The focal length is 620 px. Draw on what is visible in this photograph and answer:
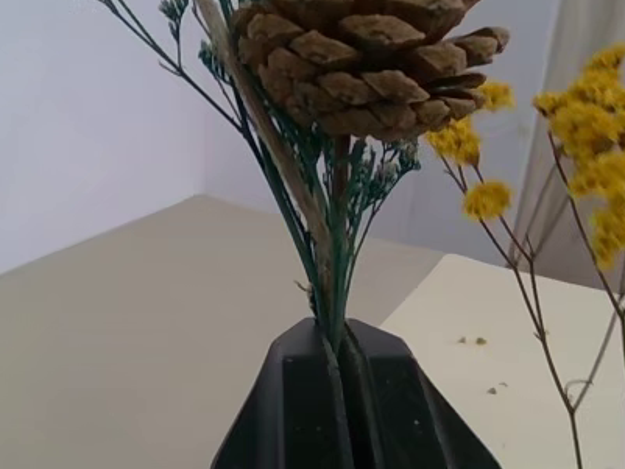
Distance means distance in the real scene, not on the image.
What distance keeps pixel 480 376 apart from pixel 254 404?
47.6 cm

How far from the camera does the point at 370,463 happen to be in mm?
64

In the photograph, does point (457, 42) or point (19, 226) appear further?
point (19, 226)

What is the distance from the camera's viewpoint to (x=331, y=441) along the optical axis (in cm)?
6.5

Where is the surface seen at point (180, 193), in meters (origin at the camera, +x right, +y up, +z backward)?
(-0.180, 0.054, -0.832)

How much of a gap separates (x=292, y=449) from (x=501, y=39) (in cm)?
6.7

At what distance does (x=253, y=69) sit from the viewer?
3.79 inches

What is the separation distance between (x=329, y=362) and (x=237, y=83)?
4.7 cm

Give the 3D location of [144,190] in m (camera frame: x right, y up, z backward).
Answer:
(-0.213, 0.055, -0.772)

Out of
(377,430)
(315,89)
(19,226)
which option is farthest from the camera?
(19,226)

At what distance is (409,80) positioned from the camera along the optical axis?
0.09 m

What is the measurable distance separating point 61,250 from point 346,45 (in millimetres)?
709

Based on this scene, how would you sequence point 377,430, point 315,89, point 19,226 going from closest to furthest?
point 377,430 → point 315,89 → point 19,226

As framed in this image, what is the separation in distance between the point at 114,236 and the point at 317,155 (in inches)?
28.99

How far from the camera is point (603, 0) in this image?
3.520ft

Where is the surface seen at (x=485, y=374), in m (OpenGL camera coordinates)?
(0.145, -0.118, -0.517)

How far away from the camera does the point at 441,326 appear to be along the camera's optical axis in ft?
1.97

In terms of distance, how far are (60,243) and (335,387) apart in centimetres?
65.8

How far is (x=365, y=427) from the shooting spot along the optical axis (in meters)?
0.07

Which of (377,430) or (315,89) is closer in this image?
(377,430)

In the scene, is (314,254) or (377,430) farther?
(314,254)

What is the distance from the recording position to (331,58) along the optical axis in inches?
3.37

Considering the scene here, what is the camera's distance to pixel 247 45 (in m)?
0.09
